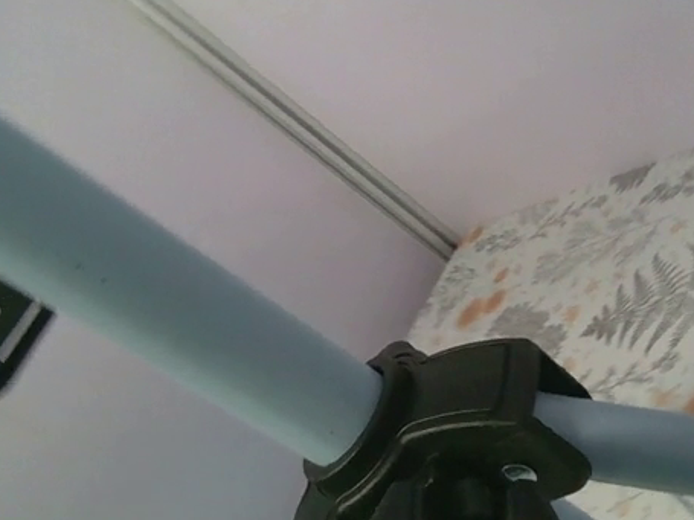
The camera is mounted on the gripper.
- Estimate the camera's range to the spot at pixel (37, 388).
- 706 mm
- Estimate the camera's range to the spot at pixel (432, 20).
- 598 mm
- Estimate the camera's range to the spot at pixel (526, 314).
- 601 mm
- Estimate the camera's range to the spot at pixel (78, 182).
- 107 mm
